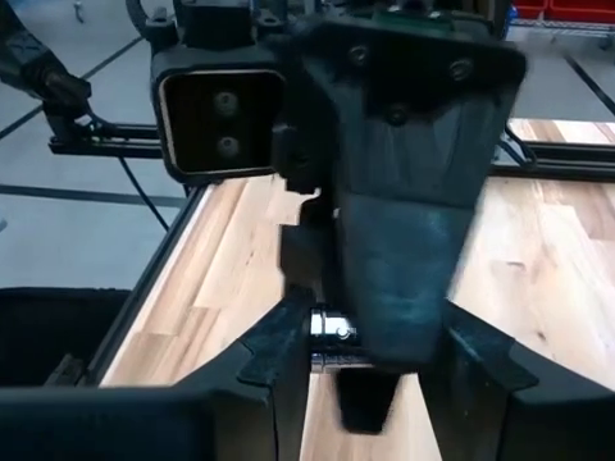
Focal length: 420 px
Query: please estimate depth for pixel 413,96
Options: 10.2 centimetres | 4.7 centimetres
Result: 10.2 centimetres
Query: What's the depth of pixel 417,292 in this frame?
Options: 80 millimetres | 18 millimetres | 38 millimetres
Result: 80 millimetres
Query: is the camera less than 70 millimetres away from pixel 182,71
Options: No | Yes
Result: No
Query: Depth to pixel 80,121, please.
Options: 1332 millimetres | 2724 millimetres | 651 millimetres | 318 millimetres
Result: 651 millimetres
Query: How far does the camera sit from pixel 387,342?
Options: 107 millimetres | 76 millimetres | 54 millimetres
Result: 76 millimetres
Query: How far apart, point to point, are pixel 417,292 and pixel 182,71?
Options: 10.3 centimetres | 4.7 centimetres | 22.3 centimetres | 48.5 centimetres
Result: 10.3 centimetres
